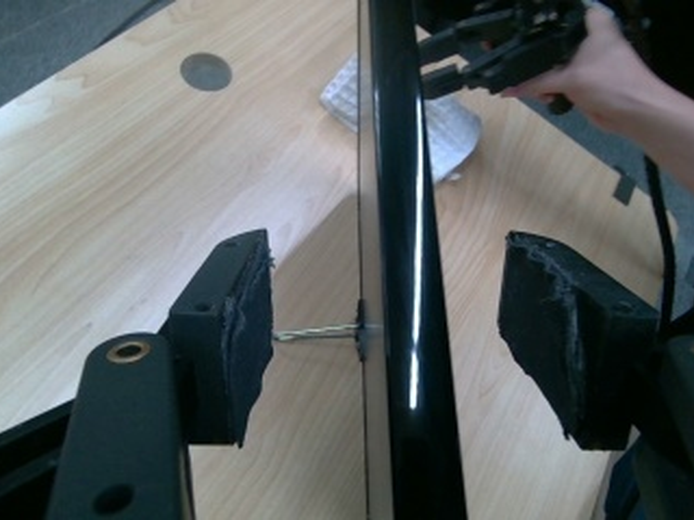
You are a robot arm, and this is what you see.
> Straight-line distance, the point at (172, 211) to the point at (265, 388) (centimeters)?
16.6 cm.
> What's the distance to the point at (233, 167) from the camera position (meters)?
0.425 m.
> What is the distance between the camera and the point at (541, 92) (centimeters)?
39.7 cm.
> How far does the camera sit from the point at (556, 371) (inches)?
3.5 in.
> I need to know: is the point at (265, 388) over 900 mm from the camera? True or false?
False.
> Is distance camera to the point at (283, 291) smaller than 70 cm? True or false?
True.
